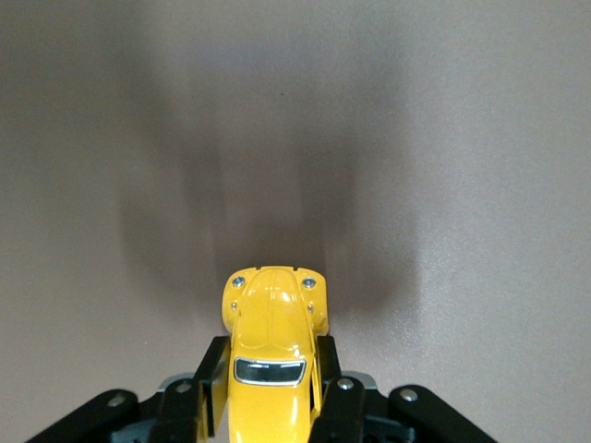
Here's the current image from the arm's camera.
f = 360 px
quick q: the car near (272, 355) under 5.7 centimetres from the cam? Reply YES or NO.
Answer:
NO.
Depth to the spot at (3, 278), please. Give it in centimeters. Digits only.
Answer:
18.7
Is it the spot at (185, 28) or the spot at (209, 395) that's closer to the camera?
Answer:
spot at (209, 395)
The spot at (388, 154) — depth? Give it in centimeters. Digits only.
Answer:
15.4
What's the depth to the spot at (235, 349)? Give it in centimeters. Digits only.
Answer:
14.2
